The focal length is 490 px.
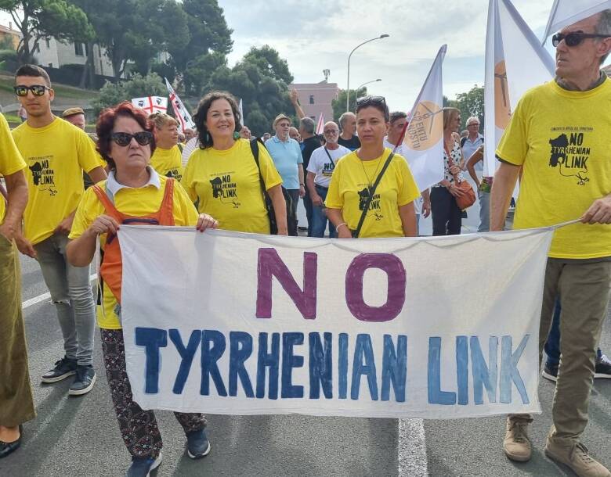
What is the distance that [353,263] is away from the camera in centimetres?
243

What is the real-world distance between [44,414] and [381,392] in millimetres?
2170

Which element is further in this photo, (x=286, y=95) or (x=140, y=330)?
(x=286, y=95)

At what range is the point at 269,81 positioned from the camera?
48.7 m

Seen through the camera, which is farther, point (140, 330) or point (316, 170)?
point (316, 170)

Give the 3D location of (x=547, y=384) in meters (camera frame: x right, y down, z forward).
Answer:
(1.66, 1.00, 3.34)

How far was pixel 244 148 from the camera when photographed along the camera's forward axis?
11.0 feet

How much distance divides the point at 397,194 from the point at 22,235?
2240mm

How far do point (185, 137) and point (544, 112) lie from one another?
8268mm

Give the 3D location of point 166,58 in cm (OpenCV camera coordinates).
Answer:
(-2128, -2763, 7450)

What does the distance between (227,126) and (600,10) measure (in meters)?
2.15

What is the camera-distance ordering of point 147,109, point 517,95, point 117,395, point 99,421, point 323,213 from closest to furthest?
point 117,395 → point 99,421 → point 517,95 → point 323,213 → point 147,109

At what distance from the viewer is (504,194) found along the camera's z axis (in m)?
2.62

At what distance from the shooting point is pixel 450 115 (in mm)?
5230

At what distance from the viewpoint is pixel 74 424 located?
2.96 meters

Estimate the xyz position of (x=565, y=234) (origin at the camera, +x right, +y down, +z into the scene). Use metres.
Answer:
(1.27, -0.02, 2.37)

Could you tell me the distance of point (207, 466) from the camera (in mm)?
2529

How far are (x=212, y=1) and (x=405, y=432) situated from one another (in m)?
78.7

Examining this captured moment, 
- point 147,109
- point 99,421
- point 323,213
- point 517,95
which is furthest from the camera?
point 147,109

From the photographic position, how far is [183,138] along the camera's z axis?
912 centimetres

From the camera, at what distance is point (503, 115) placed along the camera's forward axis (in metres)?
3.93

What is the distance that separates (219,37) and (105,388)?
7475cm

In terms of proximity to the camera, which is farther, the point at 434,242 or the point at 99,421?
the point at 99,421
